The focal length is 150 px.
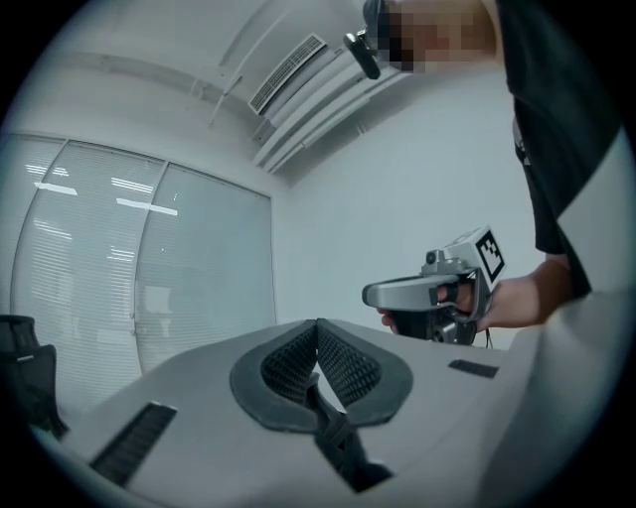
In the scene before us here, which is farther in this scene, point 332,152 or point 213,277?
point 332,152

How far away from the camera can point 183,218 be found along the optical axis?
91.2 cm

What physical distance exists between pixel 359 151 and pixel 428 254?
1409 millimetres

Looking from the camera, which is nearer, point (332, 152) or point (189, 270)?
point (189, 270)

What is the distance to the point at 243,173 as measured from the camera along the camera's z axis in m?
1.416

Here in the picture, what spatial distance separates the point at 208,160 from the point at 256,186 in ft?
1.878

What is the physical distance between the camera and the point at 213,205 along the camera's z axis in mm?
1116

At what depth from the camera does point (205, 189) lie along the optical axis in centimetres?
107.3

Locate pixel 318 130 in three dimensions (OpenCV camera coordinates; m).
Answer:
(0.012, -1.205, 1.238)

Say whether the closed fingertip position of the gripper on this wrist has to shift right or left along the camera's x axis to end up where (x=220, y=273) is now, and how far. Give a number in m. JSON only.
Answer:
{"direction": "left", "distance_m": 0.783}

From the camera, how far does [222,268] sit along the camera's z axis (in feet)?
3.575

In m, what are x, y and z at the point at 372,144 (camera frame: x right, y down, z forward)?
(0.492, -0.969, 1.127)

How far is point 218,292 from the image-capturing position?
1.022 metres

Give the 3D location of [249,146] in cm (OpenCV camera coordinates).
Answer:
(-83.2, -131.3, 153.3)

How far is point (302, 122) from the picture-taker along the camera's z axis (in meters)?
1.187

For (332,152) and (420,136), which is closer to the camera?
(420,136)

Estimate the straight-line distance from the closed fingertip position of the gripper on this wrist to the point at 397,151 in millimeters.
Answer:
1356

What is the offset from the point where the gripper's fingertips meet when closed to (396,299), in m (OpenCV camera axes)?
(0.065, -0.009, 0.017)

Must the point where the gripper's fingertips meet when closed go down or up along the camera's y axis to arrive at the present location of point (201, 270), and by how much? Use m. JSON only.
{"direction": "down", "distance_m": 0.085}

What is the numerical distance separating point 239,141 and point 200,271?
60.92 inches

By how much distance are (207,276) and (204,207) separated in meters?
0.571

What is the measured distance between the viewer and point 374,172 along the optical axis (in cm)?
109.3

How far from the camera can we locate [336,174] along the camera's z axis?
1.367 m

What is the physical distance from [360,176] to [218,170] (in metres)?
1.336

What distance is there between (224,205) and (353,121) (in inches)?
62.69
